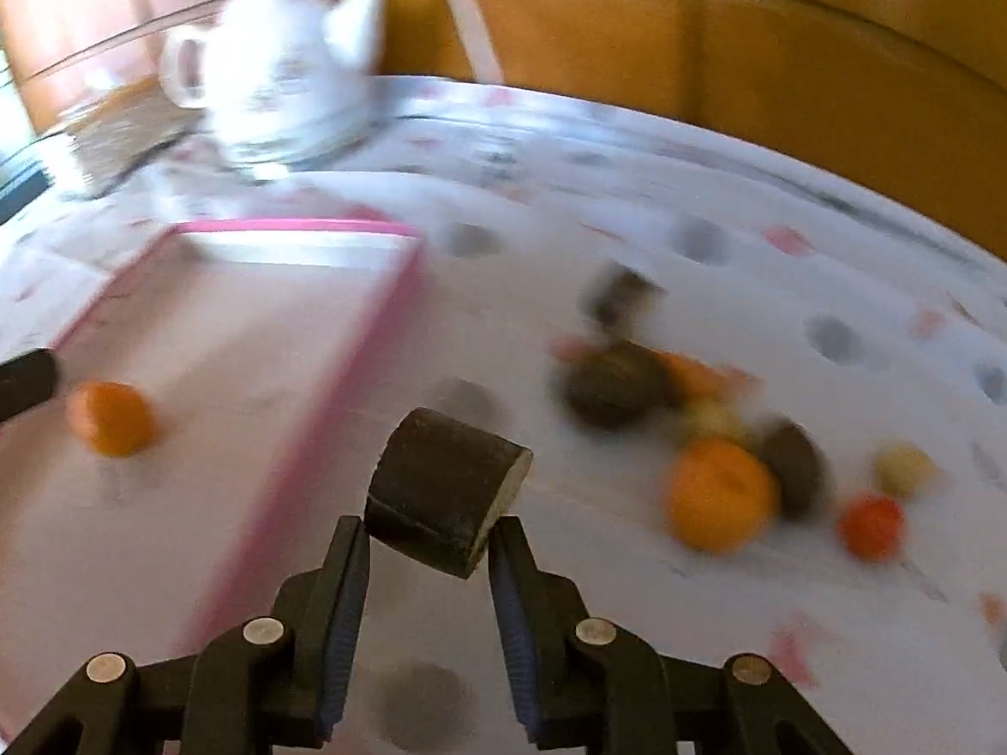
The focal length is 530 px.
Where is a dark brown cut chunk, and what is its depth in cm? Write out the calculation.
Position in the image: (448, 491)
Edge pixels: (411, 557), (472, 426)
Apparent span = √((472 - 411)² + (557 - 426)²) = 145 px
Physical span ≈ 3.4 cm
Distance from the camera = focal length · physical span / apparent span = 530 · 3.4 / 145 = 12.4 cm
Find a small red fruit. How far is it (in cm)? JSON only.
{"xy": [870, 527], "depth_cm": 14.9}
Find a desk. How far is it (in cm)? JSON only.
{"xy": [825, 650], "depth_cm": 13.5}
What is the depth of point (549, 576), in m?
0.096
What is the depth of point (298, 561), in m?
0.185
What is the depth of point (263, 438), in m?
0.224
